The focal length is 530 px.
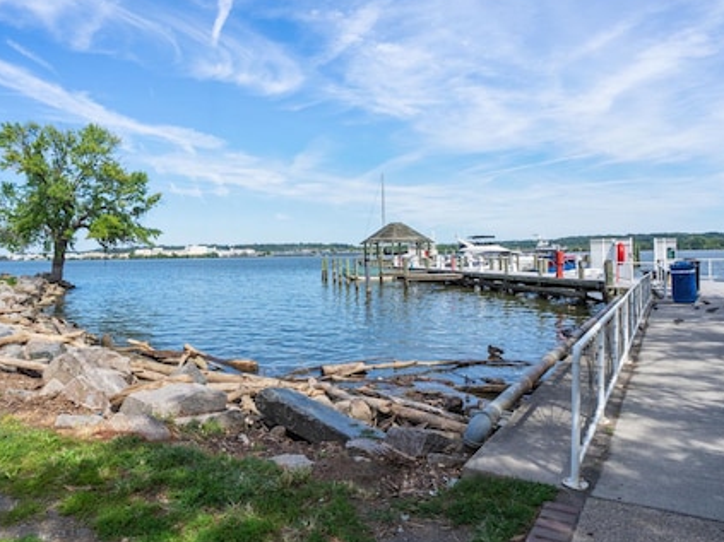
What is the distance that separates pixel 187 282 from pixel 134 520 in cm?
5679

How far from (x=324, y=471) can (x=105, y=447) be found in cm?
213

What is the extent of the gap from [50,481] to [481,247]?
61.8 metres

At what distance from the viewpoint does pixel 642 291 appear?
12954 millimetres

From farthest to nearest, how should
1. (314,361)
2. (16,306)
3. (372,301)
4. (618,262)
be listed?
(372,301) → (618,262) → (16,306) → (314,361)

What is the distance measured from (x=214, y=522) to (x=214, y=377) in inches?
267

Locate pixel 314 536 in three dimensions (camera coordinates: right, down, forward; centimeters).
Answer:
(-31, 170, 345)

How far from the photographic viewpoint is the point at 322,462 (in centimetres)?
503

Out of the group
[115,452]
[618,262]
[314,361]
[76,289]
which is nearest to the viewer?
[115,452]

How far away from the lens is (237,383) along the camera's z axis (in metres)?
9.68

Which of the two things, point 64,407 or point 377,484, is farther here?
point 64,407

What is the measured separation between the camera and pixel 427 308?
27.9 metres

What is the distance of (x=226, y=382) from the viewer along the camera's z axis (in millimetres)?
10001

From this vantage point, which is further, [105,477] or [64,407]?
[64,407]

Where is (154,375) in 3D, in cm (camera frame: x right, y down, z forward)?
(-382, 192, 960)

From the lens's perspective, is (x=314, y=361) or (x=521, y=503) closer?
(x=521, y=503)

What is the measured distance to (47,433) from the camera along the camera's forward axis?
5.45 meters

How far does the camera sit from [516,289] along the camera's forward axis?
33.2 m

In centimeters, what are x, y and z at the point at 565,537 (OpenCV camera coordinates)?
(125, 165, 344)

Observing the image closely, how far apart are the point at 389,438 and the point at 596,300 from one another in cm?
2300

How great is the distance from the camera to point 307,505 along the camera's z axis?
13.0 feet

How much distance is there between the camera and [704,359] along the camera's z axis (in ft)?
27.6

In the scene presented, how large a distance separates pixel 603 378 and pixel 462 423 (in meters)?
2.33
